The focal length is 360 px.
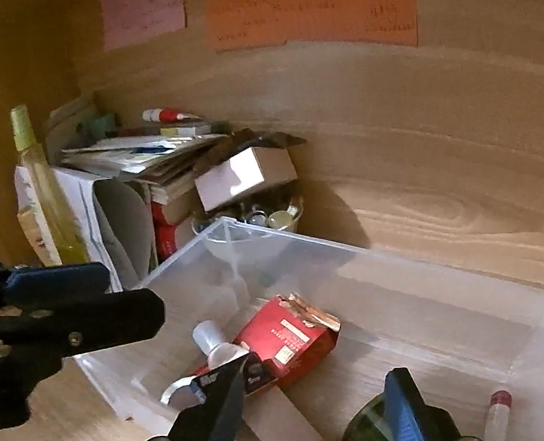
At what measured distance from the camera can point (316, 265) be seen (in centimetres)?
26.1

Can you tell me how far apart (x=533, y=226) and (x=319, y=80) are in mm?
240

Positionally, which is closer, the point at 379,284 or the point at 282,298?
the point at 379,284

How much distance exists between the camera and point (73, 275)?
15.8 centimetres

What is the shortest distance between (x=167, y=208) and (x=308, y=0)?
0.775 feet

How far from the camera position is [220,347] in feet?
0.762

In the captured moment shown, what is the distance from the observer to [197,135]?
1.164 ft

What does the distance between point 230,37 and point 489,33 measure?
0.243 meters

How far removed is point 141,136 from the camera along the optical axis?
1.129 ft

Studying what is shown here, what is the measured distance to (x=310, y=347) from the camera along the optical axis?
0.749 ft

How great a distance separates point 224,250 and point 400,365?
0.546 ft

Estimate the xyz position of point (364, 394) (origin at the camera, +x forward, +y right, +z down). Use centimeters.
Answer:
(21.5, 6.2, 11.7)

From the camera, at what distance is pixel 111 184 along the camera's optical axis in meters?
0.299

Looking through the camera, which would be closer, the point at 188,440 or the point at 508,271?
the point at 188,440

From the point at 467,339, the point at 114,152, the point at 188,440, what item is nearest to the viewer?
the point at 188,440

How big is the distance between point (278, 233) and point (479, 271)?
20.8 centimetres

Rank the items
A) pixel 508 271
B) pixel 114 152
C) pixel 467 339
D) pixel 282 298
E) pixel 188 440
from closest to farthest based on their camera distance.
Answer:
1. pixel 188 440
2. pixel 467 339
3. pixel 282 298
4. pixel 508 271
5. pixel 114 152

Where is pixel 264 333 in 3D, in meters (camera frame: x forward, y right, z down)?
(0.245, -0.006, 0.080)

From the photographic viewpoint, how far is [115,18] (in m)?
0.391

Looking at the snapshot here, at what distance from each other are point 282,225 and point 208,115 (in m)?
0.167

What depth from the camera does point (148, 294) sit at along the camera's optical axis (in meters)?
0.125

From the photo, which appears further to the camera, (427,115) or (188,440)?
(427,115)

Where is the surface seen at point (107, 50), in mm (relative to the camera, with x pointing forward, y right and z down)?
(422, -229, -245)
